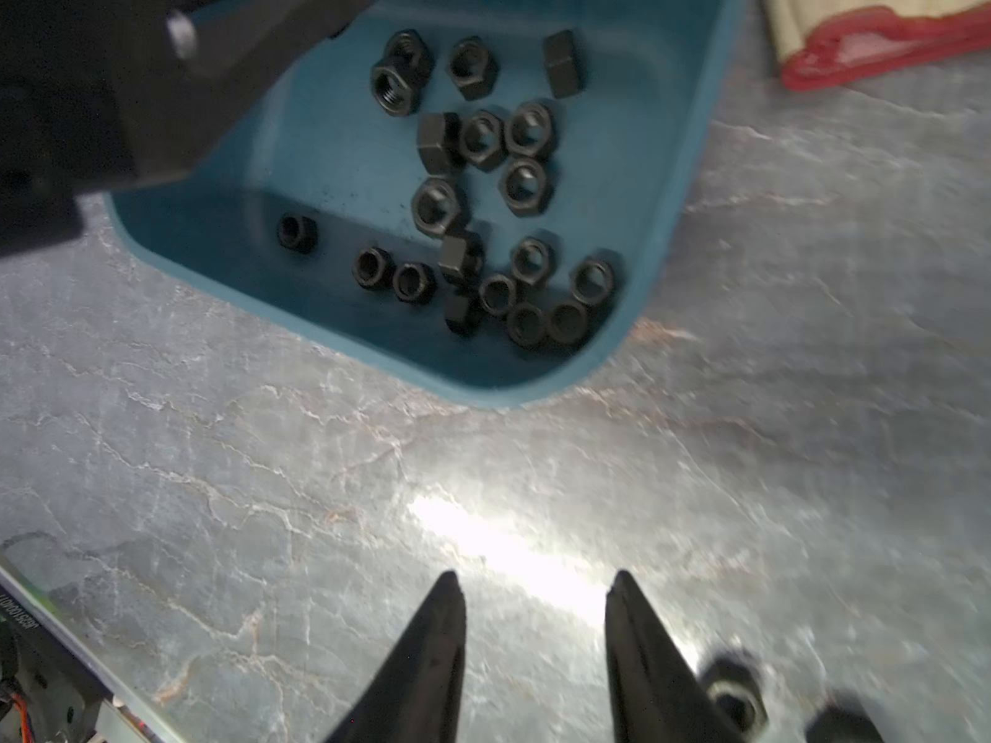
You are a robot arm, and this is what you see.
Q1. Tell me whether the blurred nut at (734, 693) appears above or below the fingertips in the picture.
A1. below

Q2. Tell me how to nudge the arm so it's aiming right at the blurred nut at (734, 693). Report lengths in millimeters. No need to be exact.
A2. 76 right / 83 down

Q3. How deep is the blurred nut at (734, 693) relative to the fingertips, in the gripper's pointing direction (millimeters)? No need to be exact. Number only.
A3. 25

